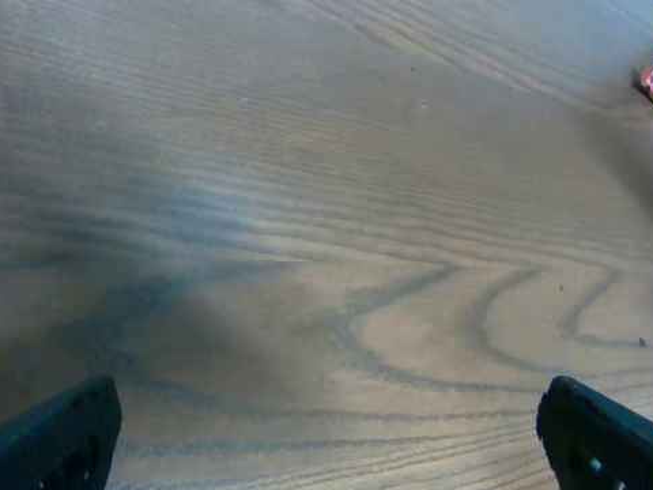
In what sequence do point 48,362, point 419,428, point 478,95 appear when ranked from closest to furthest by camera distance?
1. point 48,362
2. point 419,428
3. point 478,95

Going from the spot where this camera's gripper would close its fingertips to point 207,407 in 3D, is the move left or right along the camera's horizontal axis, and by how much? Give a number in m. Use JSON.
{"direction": "left", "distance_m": 0.049}

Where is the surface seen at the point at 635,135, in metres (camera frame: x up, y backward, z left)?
(0.128, -0.513, -0.363)

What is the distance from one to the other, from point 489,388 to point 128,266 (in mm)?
211

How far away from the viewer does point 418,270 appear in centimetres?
27.1

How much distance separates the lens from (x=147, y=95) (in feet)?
0.732

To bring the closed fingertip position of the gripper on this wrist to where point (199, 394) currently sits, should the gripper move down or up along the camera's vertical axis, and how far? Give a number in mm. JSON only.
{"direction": "down", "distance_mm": 29}

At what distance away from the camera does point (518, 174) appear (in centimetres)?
36.2

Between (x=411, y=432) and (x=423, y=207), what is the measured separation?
139mm

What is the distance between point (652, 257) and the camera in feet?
1.381

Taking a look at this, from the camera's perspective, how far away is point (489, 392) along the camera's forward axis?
0.262m

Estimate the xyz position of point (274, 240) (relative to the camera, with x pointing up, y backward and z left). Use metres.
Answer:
(0.002, -0.229, 0.027)

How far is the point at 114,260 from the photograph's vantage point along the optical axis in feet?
0.615

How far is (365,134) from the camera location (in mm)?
291

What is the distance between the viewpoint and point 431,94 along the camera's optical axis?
0.344 metres

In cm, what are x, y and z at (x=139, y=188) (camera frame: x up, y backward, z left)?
(2.6, -20.4, 8.7)

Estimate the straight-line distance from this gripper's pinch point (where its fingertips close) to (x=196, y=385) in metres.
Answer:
0.108

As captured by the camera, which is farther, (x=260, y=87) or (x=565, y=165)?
(x=565, y=165)

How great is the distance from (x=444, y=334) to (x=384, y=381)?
5.4 cm

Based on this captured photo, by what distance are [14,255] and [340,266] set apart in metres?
0.149

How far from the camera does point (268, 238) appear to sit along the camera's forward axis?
228 mm

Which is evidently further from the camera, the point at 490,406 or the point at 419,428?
the point at 490,406

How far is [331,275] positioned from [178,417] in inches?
4.02

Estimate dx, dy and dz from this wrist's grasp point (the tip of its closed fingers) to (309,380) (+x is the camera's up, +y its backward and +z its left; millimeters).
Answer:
(-31, -116, 7)

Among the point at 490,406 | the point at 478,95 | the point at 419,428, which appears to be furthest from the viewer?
the point at 478,95

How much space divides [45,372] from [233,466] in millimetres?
81

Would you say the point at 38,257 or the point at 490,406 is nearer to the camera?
the point at 38,257
